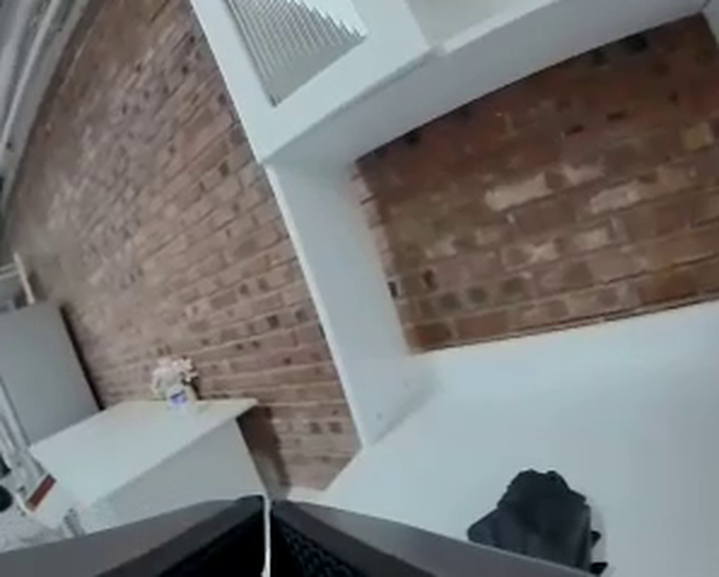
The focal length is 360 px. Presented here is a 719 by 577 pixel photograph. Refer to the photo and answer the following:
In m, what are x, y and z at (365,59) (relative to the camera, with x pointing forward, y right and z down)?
(0.421, 0.018, -0.282)

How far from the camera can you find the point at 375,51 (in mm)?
412

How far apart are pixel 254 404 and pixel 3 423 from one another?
1.70 meters

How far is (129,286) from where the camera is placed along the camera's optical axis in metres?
1.37

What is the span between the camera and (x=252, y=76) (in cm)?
50.1

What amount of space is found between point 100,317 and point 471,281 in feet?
5.88

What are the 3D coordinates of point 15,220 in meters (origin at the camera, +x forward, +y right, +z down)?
(1.949, -2.532, -0.591)

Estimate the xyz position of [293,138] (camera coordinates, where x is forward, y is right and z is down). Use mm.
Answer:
(503, -89, -218)

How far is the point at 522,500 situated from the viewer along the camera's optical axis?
289 millimetres

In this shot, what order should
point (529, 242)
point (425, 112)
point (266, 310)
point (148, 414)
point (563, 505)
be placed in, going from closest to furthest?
point (563, 505) < point (425, 112) < point (529, 242) < point (266, 310) < point (148, 414)

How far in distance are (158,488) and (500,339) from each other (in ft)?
3.00

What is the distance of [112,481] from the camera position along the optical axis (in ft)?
2.33

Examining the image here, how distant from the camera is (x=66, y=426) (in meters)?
1.57

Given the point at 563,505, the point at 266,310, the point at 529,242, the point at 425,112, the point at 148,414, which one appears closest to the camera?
the point at 563,505

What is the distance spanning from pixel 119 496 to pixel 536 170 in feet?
3.79

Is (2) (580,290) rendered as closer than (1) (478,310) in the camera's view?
Yes

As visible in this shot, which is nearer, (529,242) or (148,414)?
(529,242)

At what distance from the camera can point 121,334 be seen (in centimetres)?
151.3

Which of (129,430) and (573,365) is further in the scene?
(129,430)

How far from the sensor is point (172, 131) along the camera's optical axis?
103.7 centimetres

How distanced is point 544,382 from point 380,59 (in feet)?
1.88

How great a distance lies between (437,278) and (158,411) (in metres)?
1.24

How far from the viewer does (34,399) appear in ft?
4.74
